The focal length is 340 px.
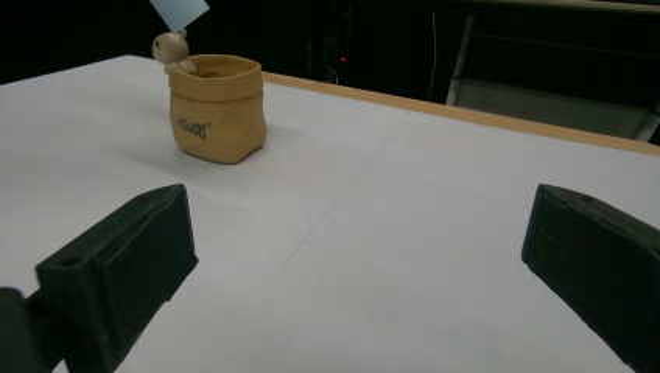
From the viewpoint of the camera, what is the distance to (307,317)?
174 mm

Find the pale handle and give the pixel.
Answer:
[179,10]

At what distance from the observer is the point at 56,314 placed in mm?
55

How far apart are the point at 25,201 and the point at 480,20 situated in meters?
1.64

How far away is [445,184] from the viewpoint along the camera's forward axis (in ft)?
0.92

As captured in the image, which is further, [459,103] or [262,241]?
[459,103]

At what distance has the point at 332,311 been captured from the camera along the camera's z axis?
0.18m

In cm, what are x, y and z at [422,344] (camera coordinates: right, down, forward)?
(4.5, 7.7, 16.3)

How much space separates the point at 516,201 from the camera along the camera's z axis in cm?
26.2

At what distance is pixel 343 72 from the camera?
196.5 centimetres

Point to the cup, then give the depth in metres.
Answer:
(217, 109), 0.268 metres

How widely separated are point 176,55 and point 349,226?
0.620ft

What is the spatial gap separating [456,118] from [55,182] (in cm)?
41.7

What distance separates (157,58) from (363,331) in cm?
25.0

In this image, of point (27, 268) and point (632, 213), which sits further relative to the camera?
point (632, 213)

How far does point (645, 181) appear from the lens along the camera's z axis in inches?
11.33

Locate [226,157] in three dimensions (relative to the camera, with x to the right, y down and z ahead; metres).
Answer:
(-0.089, -0.025, 0.291)

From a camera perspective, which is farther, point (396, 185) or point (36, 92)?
point (36, 92)

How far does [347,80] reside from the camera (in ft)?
6.49
